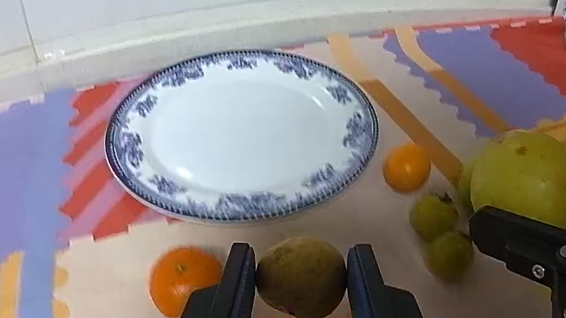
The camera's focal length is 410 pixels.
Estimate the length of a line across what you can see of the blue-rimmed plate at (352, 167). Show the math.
True size ≈ 21.7 cm
Edge pixels: (106, 153), (377, 119)
Apparent size = √((377 - 106)² + (153 - 119)²) = 273 px
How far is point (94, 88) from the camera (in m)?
0.365
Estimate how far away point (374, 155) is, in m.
0.311
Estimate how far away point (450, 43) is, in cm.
46.5
